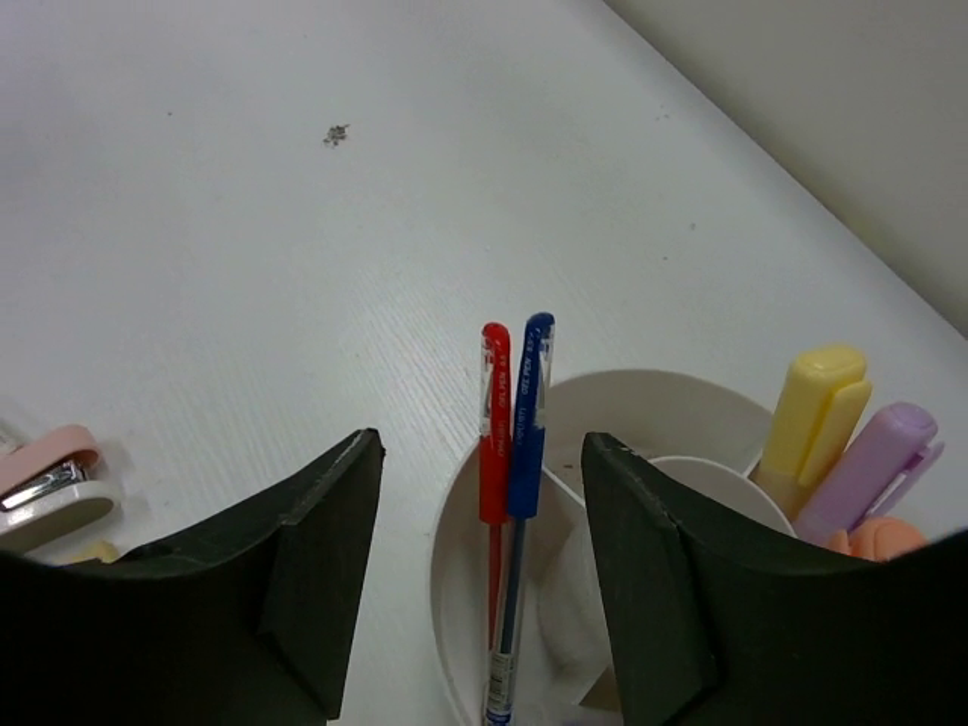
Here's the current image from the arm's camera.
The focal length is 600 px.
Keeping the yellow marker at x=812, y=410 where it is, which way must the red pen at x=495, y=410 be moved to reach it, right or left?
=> Right
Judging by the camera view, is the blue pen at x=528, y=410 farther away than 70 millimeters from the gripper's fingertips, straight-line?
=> No
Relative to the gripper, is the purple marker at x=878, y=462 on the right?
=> Yes
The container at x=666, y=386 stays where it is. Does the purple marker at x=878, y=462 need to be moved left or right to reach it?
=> Left
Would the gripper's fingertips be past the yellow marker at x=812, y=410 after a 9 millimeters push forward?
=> No
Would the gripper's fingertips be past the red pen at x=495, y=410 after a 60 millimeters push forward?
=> Yes
